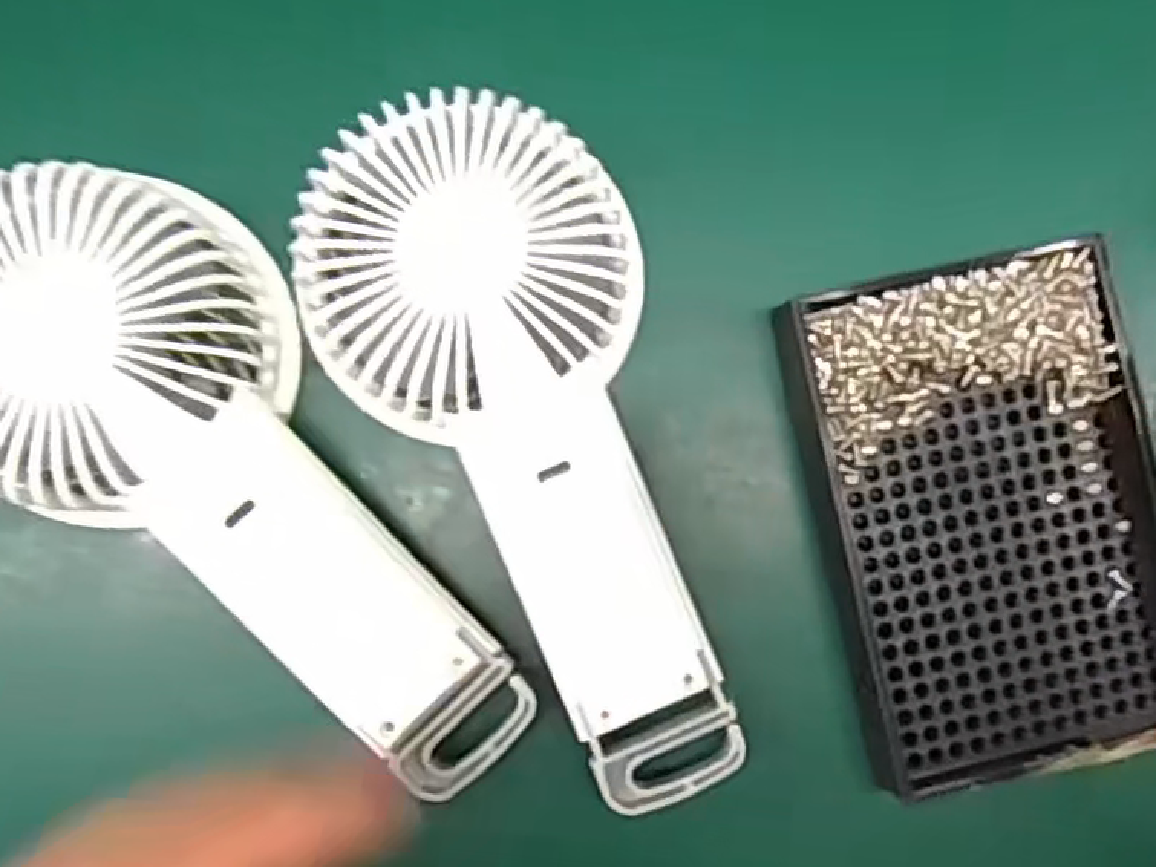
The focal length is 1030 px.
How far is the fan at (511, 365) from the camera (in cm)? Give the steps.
Edge pixels: (338, 132), (743, 757)
Actual span ≈ 18.7 cm
Apparent span = √((743 - 338)² + (757 - 132)²) = 745 px
Depth = focal length · actual span / apparent span = 1030 · 18.7 / 745 = 25.9 cm
